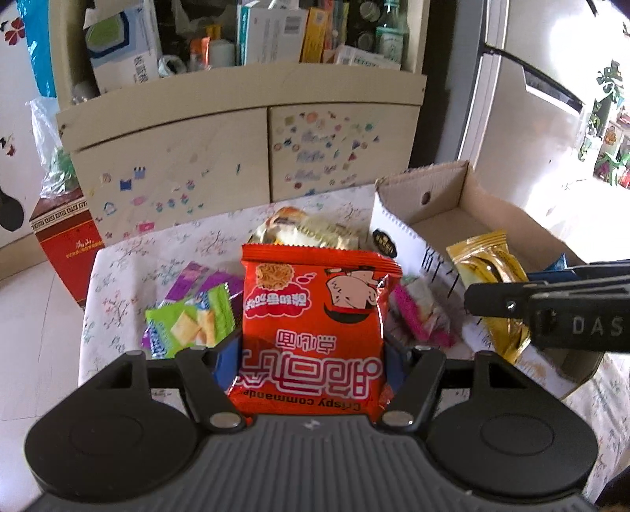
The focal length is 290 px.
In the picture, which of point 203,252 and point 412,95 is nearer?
point 203,252

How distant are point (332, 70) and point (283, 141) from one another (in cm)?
12.4

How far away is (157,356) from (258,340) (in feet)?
0.459

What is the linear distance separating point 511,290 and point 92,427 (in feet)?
0.536

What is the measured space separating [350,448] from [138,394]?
0.177 feet

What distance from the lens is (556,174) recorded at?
614 millimetres

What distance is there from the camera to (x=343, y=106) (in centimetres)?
38.1

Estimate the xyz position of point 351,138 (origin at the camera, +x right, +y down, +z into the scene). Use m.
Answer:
(0.061, -0.194, 0.424)

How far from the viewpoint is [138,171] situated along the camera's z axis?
31.6 cm

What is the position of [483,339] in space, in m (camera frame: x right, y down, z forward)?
(0.159, 0.070, 0.232)

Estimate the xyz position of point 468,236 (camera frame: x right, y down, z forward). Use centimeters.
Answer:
(22.0, -3.8, 37.0)

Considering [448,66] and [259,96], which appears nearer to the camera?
[259,96]

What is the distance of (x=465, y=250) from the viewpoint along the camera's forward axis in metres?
0.154

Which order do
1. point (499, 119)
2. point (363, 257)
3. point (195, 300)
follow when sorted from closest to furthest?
point (363, 257) < point (195, 300) < point (499, 119)

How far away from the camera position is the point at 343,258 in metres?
0.149

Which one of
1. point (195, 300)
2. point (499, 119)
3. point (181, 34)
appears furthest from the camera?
point (499, 119)

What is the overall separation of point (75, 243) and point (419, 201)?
65.8 cm

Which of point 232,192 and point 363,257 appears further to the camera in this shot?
point 232,192

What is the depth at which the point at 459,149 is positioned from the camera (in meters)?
0.481

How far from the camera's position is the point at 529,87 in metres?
0.351

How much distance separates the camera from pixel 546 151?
0.506m

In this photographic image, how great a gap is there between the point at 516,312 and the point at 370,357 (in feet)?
0.237

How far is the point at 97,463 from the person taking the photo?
0.036 m
